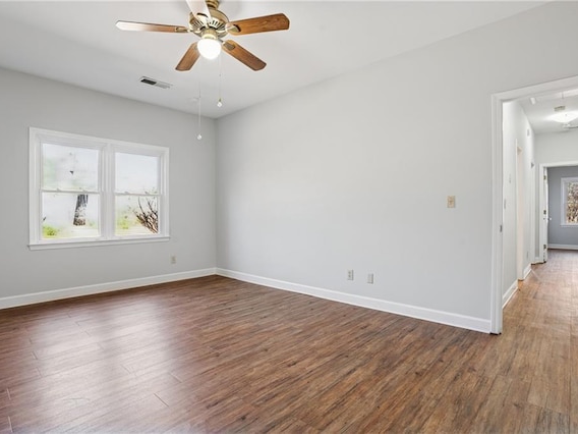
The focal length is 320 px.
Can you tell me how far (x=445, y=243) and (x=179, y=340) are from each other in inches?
110

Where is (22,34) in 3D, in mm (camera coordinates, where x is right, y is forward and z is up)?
(-2640, 3207, 1813)

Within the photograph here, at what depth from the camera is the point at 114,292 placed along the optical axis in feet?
15.6

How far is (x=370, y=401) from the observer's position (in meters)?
1.97

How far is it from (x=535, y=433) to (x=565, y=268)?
6.32m

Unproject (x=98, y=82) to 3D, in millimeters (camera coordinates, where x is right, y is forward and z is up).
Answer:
(-2597, 4392, 1835)

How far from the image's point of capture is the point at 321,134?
441cm

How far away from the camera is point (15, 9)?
9.25ft

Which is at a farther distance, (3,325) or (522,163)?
(522,163)

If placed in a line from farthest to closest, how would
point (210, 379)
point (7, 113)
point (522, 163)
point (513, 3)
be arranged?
point (522, 163) → point (7, 113) → point (513, 3) → point (210, 379)

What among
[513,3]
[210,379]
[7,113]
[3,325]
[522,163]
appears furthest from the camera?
[522,163]

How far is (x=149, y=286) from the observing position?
5.16m

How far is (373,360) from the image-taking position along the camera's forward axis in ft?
8.29

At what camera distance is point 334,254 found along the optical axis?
169 inches

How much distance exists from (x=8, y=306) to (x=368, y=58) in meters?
5.30

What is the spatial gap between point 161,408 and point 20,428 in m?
0.71

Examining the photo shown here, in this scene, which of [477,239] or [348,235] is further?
[348,235]

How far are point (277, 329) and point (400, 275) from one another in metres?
1.53

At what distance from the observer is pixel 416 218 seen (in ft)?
11.6

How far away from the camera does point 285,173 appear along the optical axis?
4.91 metres

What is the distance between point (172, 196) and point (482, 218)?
15.3 ft

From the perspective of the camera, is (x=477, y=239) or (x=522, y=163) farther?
(x=522, y=163)

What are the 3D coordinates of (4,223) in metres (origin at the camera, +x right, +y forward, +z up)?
(-3.51, 4.00, -0.08)
